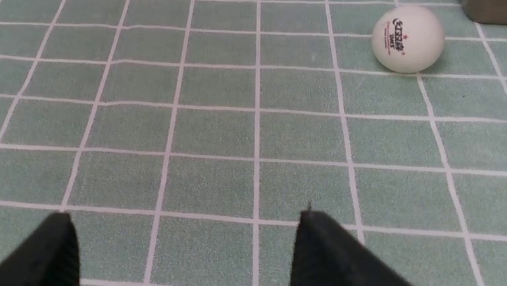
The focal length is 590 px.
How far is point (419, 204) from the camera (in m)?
0.290
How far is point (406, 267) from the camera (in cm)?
26.5
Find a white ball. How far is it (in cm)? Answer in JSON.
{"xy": [408, 34], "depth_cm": 33.9}
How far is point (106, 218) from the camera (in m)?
0.290
